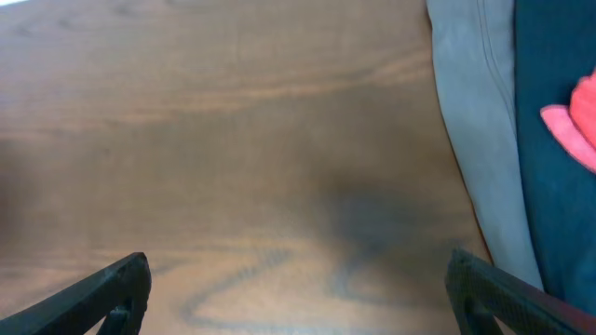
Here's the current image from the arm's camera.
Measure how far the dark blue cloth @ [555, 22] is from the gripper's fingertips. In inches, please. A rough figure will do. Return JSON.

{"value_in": 15}

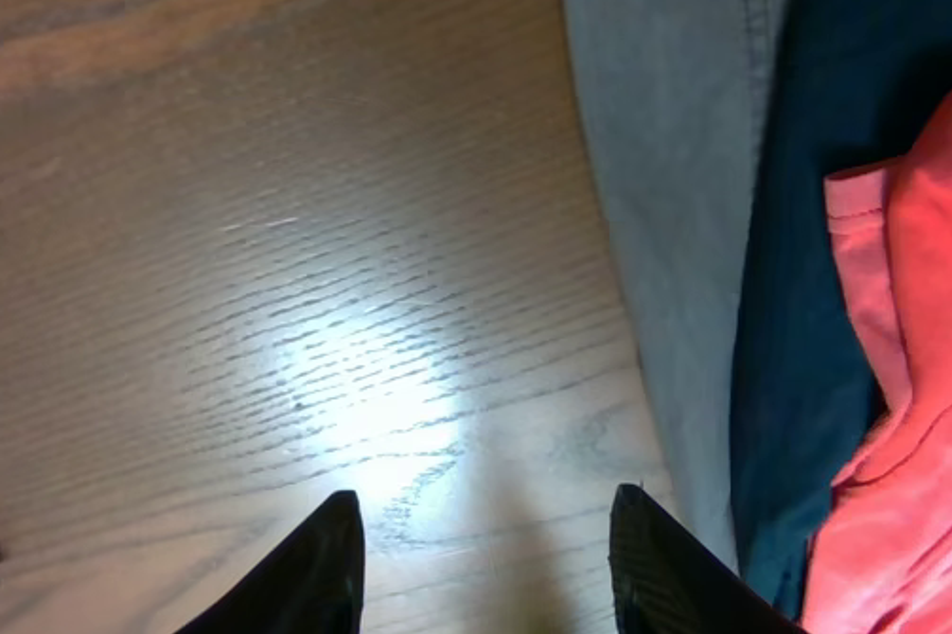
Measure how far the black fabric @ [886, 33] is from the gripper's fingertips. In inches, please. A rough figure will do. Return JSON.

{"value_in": 7}

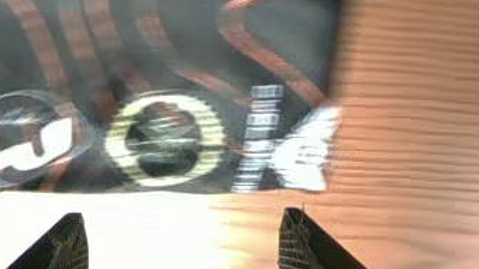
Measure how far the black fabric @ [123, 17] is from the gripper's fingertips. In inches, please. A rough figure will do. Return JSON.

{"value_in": 4}

